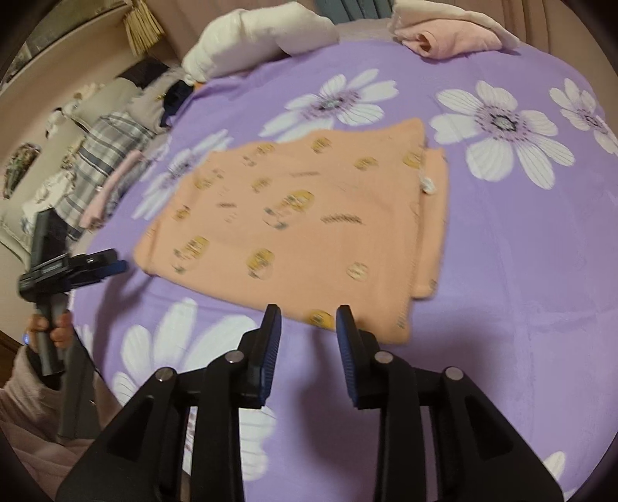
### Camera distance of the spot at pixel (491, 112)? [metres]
Estimated at 0.223m.

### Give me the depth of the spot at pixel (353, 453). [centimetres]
Maybe 10.7cm.

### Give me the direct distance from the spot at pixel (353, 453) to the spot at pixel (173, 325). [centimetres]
About 20.3cm apart.

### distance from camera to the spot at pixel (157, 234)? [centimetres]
Looks like 28.5cm.

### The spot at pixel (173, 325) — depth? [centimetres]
About 20.7cm.

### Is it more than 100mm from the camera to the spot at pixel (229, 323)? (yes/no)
Yes

